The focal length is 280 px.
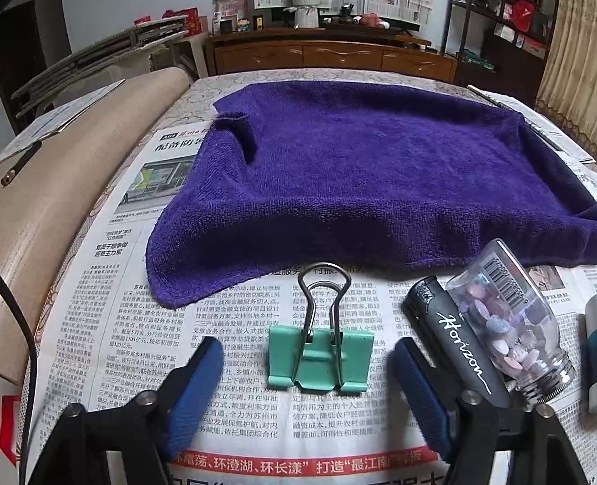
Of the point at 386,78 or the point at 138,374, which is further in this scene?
the point at 386,78

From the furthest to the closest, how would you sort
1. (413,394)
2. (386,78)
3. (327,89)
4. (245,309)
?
(386,78)
(327,89)
(245,309)
(413,394)

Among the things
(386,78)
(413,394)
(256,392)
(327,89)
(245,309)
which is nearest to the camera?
(413,394)

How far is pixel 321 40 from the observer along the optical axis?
1.566 m

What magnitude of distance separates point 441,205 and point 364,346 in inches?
3.06

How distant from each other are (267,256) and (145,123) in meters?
0.274

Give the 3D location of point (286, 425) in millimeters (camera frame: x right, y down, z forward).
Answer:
(-5, 72, 94)

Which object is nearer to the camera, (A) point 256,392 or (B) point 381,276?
(A) point 256,392

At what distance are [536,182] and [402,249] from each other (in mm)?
215

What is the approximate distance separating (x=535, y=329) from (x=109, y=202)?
0.972 feet

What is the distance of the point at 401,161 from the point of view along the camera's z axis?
0.675 feet

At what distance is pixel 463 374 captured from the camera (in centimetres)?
9.5

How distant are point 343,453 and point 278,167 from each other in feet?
0.605

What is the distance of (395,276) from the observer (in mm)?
140

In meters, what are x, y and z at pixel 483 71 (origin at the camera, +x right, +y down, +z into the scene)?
(1.493, -1.475, 1.623)

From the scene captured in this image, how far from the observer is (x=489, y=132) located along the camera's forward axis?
0.860ft

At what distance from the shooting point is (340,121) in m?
0.254

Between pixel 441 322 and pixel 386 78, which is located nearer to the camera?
pixel 441 322

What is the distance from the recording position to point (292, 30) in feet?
4.877

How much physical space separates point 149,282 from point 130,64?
1.330 meters

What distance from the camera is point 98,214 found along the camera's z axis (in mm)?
188

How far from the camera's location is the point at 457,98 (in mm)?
257

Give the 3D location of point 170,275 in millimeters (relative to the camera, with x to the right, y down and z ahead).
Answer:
(-66, 16, 133)
